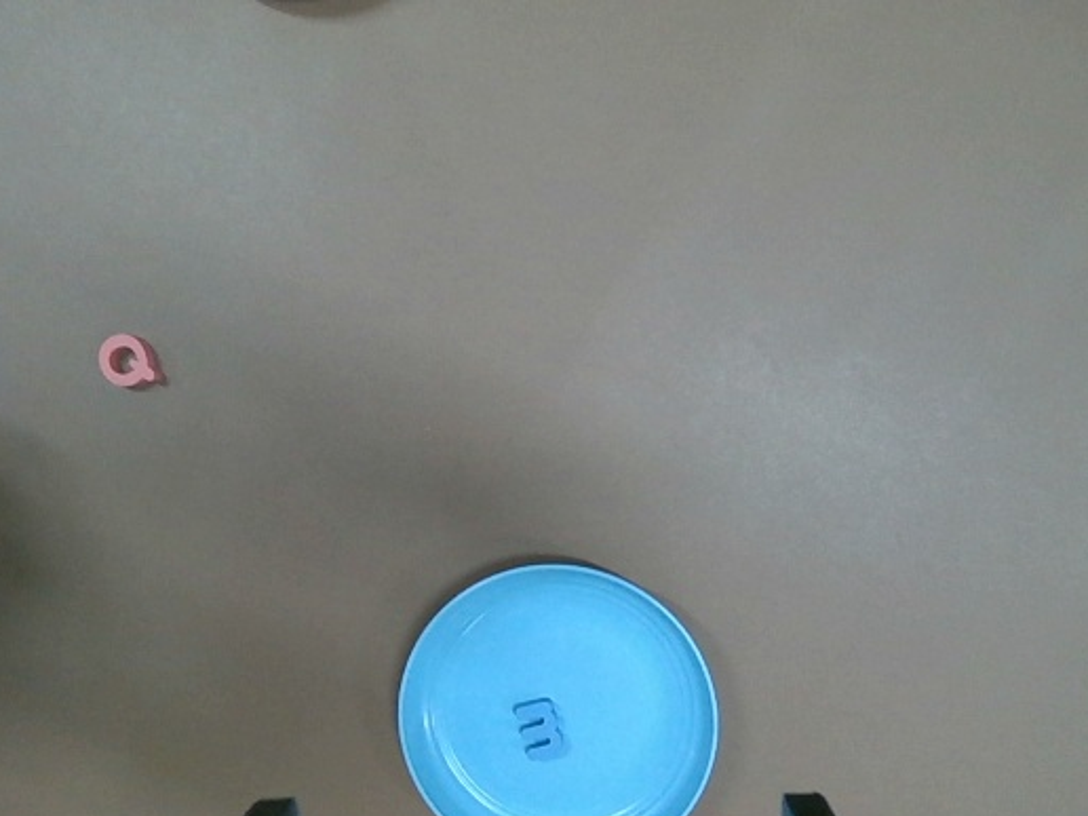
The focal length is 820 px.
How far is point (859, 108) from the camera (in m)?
0.47
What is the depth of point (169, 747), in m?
0.55
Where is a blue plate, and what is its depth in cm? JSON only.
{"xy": [467, 696], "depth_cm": 51.7}
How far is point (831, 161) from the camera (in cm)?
47.1
